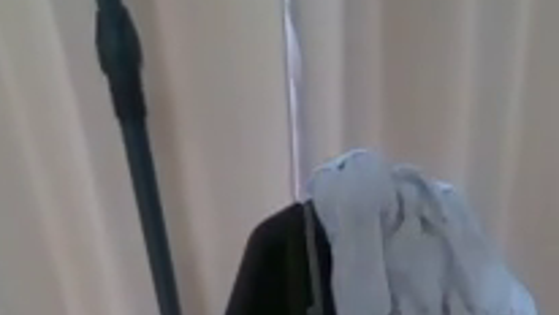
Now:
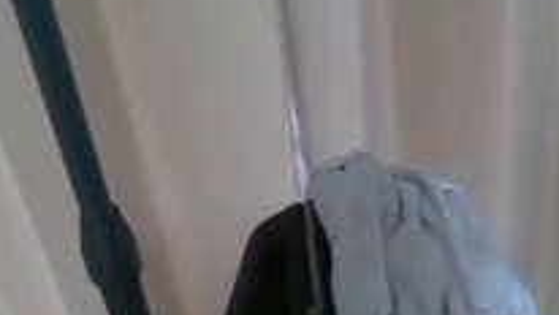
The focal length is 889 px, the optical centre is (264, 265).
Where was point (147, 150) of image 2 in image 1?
[160, 4]
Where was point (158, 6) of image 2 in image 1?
out of view
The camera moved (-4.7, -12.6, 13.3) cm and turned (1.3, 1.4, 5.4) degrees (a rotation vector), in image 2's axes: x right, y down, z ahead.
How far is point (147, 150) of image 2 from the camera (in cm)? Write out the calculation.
In image 1: (160, 4)
Lens distortion: small
Corrected for the turn = (160, 4) rotated by (-1.3, -1.4, -5.4) degrees = (116, 37)
Disparity in y = 37 − 150 = -113 px
Pixels from centre = 37 − 265 = -228 px
Depth = (focal length × move down − pixels from centre × move ahead) / disparity = (889 × (-12.6) − (-228) × 13.3) / (-113) = (-11201.4 − (-3032.4)) / (-113) = -8169 / (-113) = 72.3 cm
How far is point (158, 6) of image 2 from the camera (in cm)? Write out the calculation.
In image 1: out of view, so can't triangulate
Estimated depth ≈ 61.8 cm
